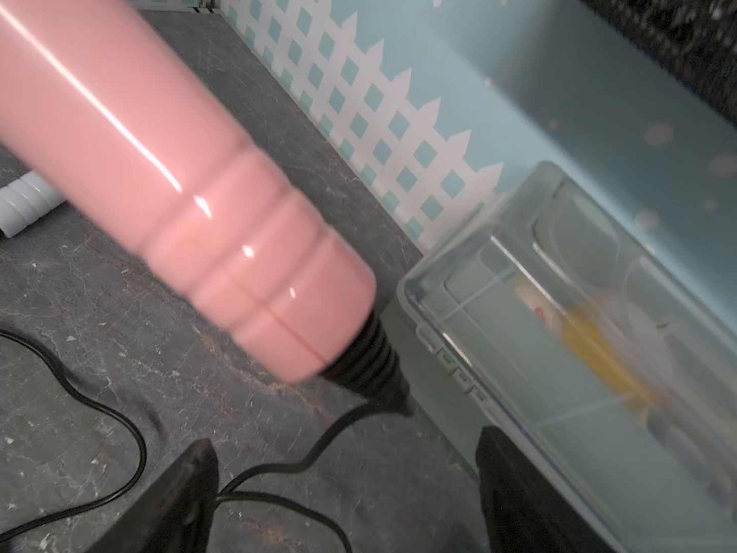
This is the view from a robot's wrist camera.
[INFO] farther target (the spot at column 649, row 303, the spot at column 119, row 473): The spot at column 649, row 303.
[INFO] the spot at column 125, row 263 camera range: 32.2 centimeters.
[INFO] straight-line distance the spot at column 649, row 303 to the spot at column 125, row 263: 48.4 centimeters.
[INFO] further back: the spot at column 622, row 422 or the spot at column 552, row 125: The spot at column 552, row 125.
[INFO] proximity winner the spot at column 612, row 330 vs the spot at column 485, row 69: The spot at column 612, row 330.
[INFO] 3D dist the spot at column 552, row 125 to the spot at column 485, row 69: 10.3 centimeters.
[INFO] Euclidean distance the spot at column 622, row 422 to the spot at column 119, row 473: 37.9 centimeters.
